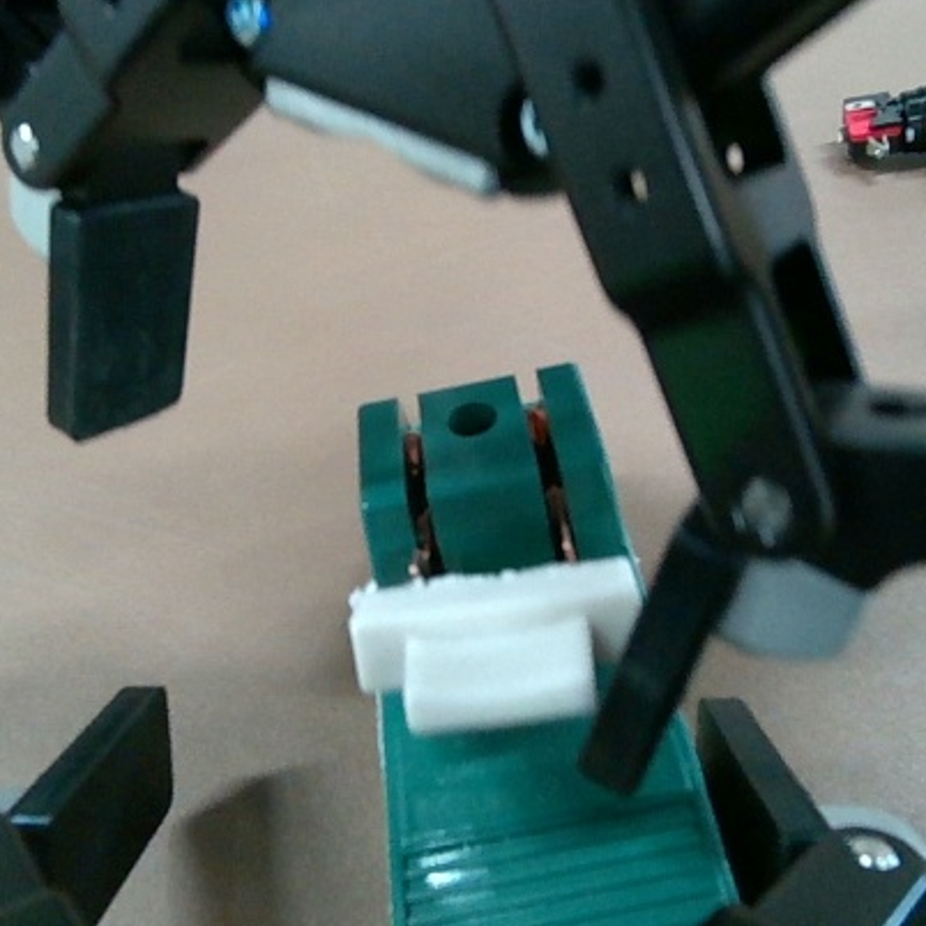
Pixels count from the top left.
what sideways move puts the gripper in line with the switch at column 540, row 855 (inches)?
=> right 0.7 inches
